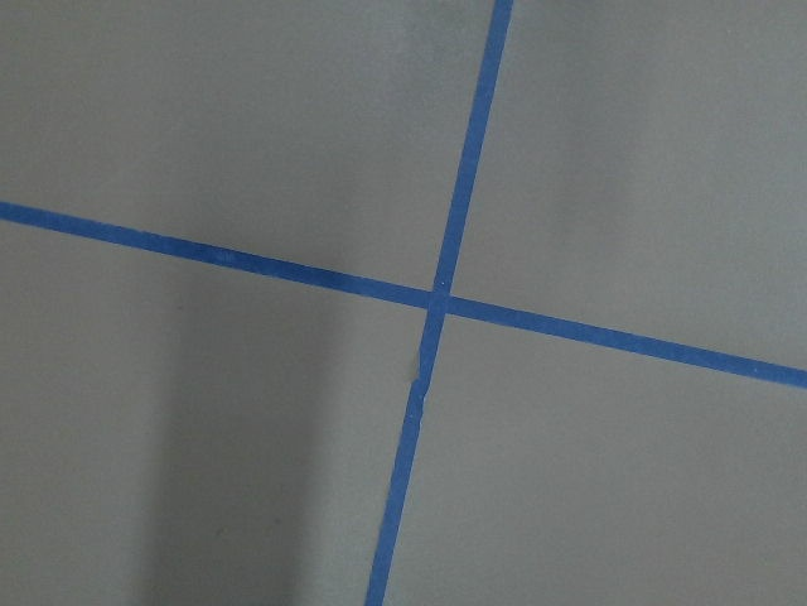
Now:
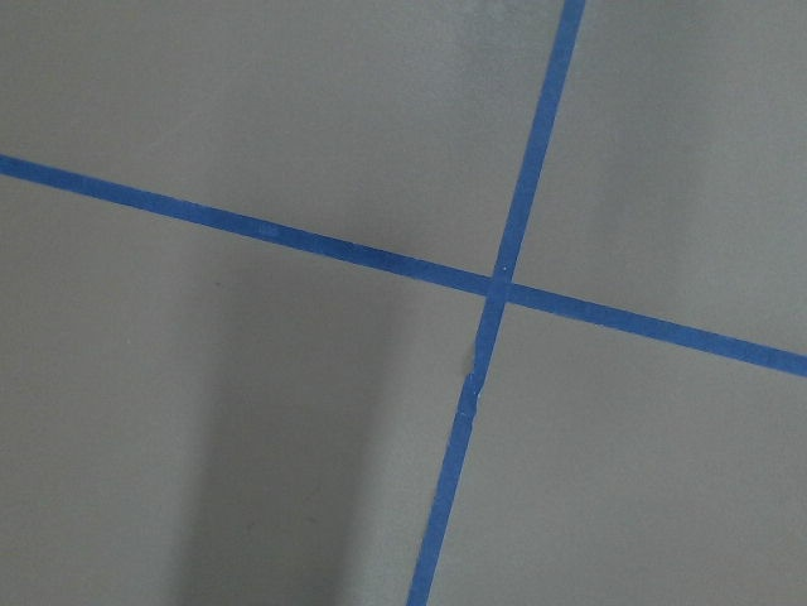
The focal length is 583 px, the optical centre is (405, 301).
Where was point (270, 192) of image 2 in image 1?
[225, 221]
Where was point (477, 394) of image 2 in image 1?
[422, 397]
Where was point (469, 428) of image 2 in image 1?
[417, 429]
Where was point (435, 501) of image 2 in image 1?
[389, 497]
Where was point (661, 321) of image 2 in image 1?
[582, 324]
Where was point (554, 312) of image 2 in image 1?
[488, 320]
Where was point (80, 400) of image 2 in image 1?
[51, 422]
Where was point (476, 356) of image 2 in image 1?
[420, 363]
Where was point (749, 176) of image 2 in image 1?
[653, 193]
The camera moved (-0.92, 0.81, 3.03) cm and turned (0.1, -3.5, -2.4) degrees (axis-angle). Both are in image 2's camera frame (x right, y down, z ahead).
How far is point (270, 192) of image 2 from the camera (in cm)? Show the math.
In image 1: (225, 221)
Lens distortion: small
Corrected for the turn = (225, 221) rotated by (-0.1, 3.5, 2.4) degrees = (267, 217)
Parallax in y = 217 − 192 = 25 px
Pixels from centre = 217 − 301 = -84 px
Depth = (focal length × move down − pixels from centre × move ahead) ÷ parallax = (583 × 0.81 − (-84) × 3.03) ÷ 25 = (472.23 − (-254.52)) ÷ 25 = 726.75 ÷ 25 = 29.1 cm
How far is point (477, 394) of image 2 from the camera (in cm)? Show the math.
In image 1: (422, 397)
Lens distortion: small
Corrected for the turn = (422, 397) rotated by (-0.1, 3.5, 2.4) degrees = (454, 400)
Parallax in x = 454 − 477 = -23 px
Pixels from centre = 454 − 405 = 49 px
Depth = (focal length × move right − pixels from centre × move ahead) ÷ parallax = (583 × (-0.92) − 49 × 3.03) ÷ (-23) = (-536.36 − 148.47) ÷ (-23) = -684.83 ÷ (-23) = 29.8 cm
